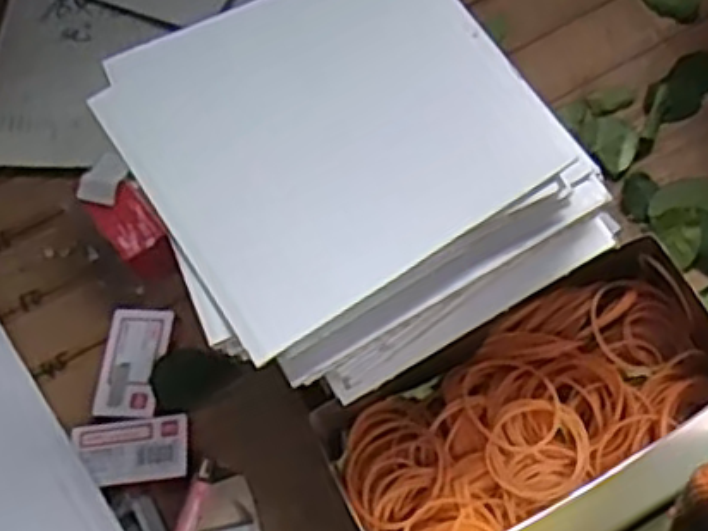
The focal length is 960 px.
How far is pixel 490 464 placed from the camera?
0.481 metres

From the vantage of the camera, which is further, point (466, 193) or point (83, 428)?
point (83, 428)

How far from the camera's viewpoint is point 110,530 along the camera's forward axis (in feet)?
1.811

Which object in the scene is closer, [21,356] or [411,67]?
[411,67]

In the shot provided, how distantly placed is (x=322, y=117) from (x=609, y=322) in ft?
0.629

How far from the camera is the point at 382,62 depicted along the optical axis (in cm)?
45.3

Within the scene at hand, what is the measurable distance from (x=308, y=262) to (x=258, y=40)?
11.7 centimetres

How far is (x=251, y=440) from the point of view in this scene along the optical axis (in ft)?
1.906

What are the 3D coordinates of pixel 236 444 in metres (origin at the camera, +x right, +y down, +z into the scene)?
(-0.068, 0.106, 0.583)

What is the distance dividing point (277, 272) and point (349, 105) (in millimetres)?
89

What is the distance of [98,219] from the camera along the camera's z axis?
634 millimetres

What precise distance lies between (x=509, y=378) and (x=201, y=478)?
0.612 feet

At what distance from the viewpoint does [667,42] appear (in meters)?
0.649

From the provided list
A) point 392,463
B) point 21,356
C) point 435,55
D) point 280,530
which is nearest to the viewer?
point 435,55

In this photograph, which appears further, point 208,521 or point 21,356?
point 21,356

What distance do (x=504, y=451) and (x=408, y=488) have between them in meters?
0.053

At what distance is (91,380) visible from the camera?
2.057 feet

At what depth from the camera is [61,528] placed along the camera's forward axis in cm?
55.9

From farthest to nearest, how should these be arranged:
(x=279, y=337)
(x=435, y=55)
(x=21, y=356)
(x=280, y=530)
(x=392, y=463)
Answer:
1. (x=21, y=356)
2. (x=280, y=530)
3. (x=392, y=463)
4. (x=435, y=55)
5. (x=279, y=337)

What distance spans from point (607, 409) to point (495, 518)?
0.276 ft

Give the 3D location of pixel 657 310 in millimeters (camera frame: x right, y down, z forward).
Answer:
(167, 24, 509)

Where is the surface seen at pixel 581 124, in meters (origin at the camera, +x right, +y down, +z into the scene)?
(0.152, -0.095, 0.629)

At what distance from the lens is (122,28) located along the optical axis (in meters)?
0.738
